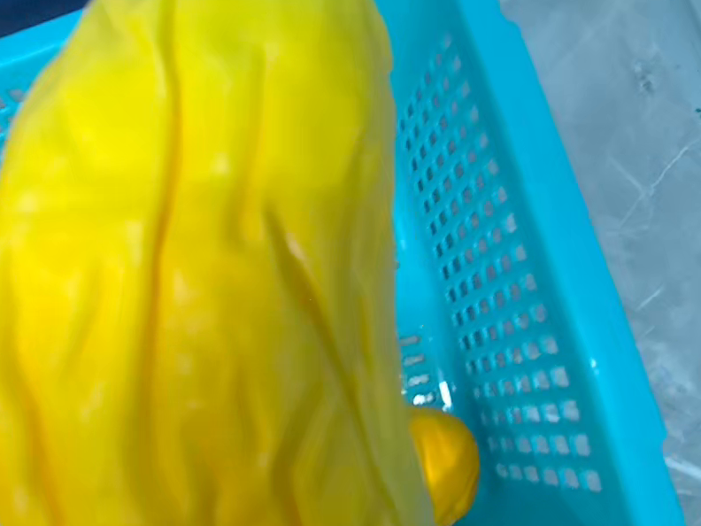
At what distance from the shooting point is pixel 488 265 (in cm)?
25.6

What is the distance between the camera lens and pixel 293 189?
57 millimetres

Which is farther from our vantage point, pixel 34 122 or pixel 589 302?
pixel 589 302

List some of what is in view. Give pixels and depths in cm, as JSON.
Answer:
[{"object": "wrinkled yellow mango", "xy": [206, 329], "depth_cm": 5.2}]

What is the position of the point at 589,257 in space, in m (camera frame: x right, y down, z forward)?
(0.075, -0.002, 0.212)

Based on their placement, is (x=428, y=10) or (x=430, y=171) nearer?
(x=428, y=10)

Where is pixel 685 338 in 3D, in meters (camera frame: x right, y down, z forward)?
(0.150, 0.032, 0.307)

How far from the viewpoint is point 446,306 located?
30.1 centimetres

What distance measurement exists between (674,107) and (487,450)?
0.186 meters

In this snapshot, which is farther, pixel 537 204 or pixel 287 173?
pixel 537 204

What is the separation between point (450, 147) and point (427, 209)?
0.042 metres

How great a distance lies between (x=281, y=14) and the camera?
5.9cm

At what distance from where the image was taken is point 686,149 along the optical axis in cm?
32.4

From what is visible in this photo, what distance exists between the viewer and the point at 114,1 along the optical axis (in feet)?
0.201

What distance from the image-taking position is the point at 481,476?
0.940 feet

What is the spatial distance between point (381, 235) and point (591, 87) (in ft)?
0.997

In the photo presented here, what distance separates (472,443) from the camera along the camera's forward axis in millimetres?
258

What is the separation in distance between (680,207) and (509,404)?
13.6 cm
